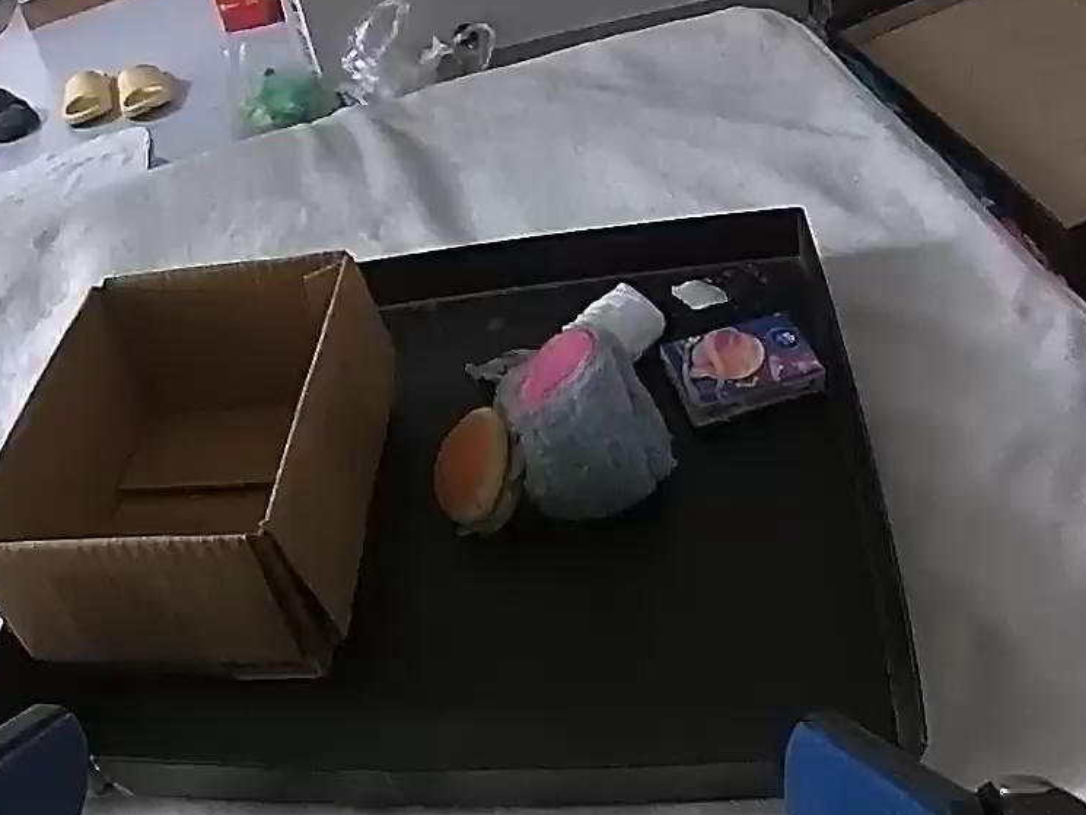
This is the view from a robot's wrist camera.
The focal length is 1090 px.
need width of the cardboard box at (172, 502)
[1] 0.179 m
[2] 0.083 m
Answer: [1] 0.179 m
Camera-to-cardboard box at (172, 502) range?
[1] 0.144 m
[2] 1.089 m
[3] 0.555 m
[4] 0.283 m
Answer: [3] 0.555 m
